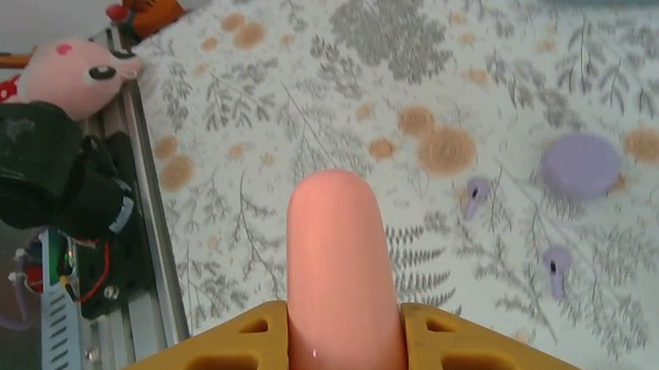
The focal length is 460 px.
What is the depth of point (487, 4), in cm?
44.0
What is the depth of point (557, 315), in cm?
29.2
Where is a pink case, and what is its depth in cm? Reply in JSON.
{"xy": [335, 244], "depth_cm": 8.7}
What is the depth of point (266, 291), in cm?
36.6
